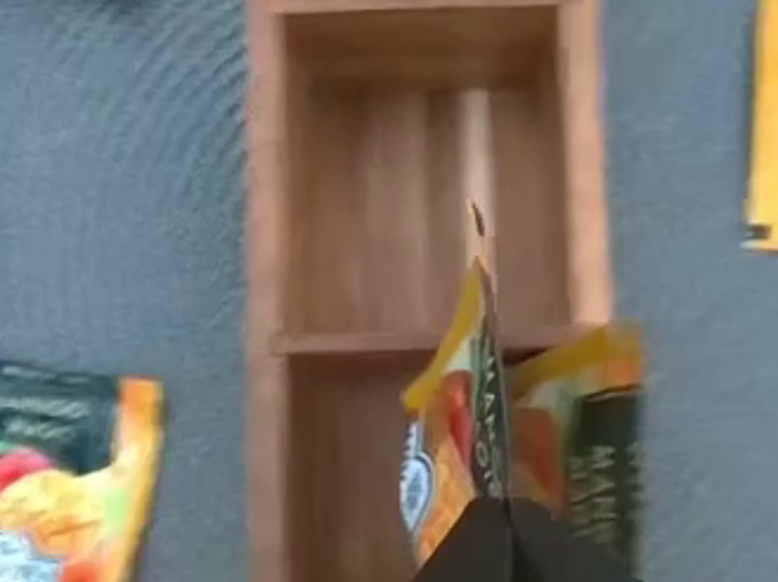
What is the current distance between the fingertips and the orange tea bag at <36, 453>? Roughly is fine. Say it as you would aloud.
sixteen centimetres
